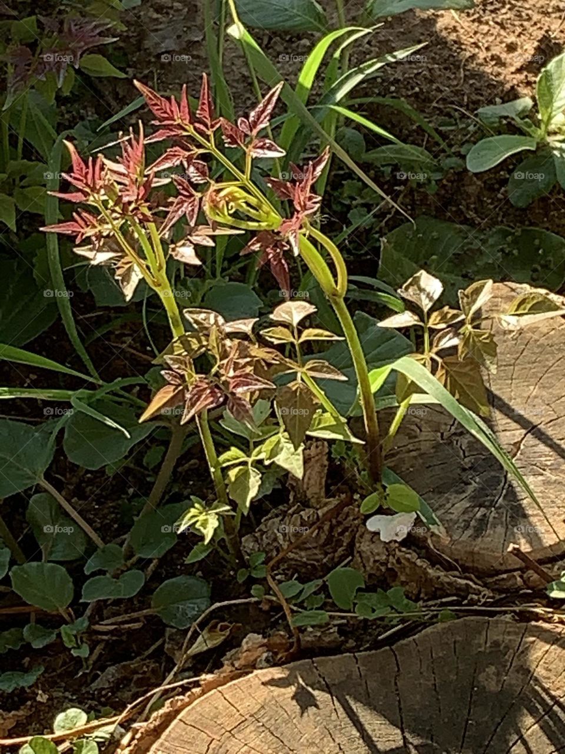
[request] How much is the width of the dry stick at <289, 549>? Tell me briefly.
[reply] 0.005 m
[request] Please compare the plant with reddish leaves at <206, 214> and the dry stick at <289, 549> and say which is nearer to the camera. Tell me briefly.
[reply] The plant with reddish leaves is in front.
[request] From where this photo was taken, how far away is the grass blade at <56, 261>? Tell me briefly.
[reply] 0.996 m or so.
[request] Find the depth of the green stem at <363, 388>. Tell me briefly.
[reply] I'd estimate 0.903 m.
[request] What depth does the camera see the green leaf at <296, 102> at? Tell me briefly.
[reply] Somewhere near 0.943 m.
